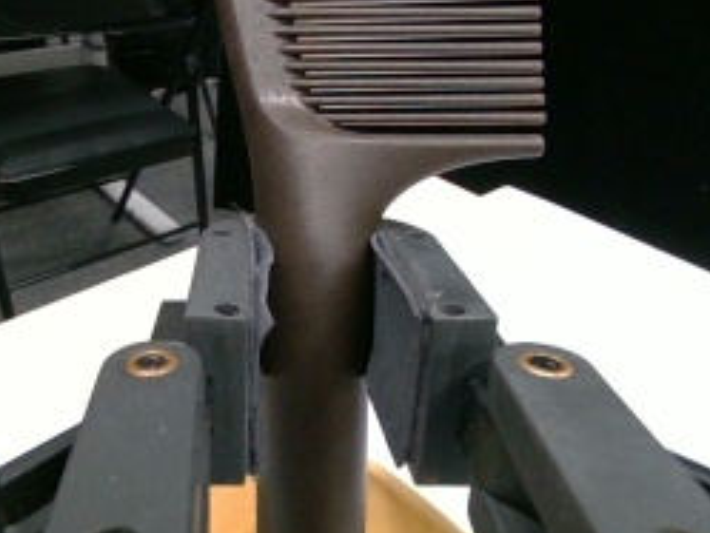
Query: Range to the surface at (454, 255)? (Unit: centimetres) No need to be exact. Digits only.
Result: 44
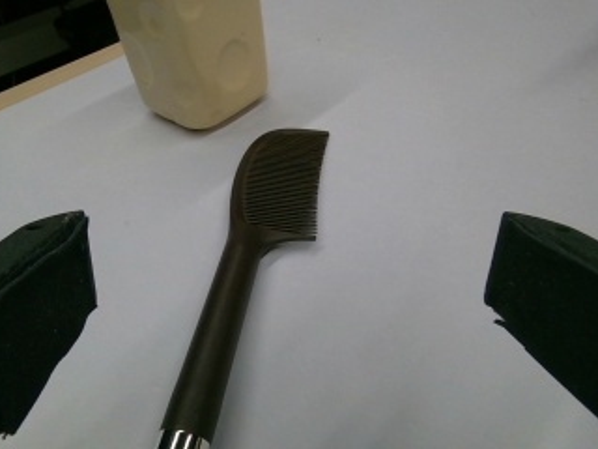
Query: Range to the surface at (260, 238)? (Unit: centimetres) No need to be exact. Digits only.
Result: 21
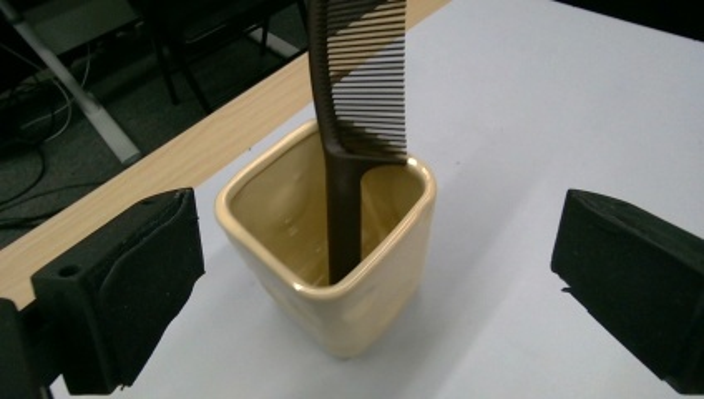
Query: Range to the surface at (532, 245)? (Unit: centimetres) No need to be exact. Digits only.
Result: 26
